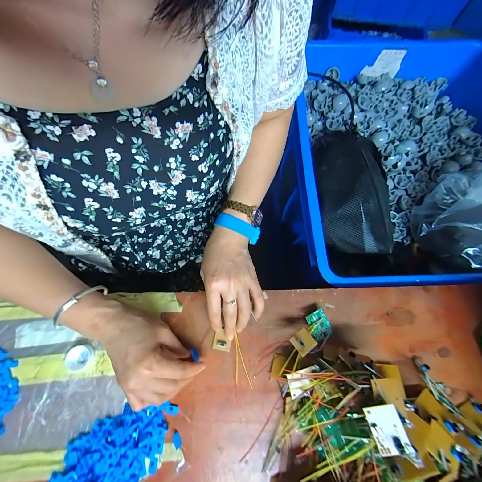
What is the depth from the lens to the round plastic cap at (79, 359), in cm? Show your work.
Opposite edges: (64, 358), (94, 358)
True size parallel to the image plane ≈ 4.0 cm
Size in the image = 94 - 64 = 30 px
Focal length ≈ 210 px
Depth = focal length × true size / size in the image = 210 × 4.0 / 30 = 28.0 cm
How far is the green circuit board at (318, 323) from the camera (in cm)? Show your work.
Opposite edges: (310, 313), (324, 341)
True size parallel to the image plane ≈ 4.8 cm
Size in the image = √((324 - 310)² + (341 - 313)²) = 31 px
Depth = focal length × true size / size in the image = 210 × 4.8 / 31 = 32.5 cm
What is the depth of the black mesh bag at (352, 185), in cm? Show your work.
Opposite edges: (345, 131), (362, 253)
True size parallel to the image plane ≈ 24.7 cm
Size in the image = √((362 - 345)² + (253 - 131)²) = 123 px
Depth = focal length × true size / size in the image = 210 × 24.7 / 123 = 42.2 cm
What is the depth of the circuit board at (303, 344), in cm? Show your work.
Opposite edges: (296, 332), (310, 351)
True size parallel to the image plane ≈ 3.2 cm
Size in the image = √((310 - 296)² + (351 - 332)²) = 24 px
Depth = focal length × true size / size in the image = 210 × 3.2 / 24 = 28.0 cm
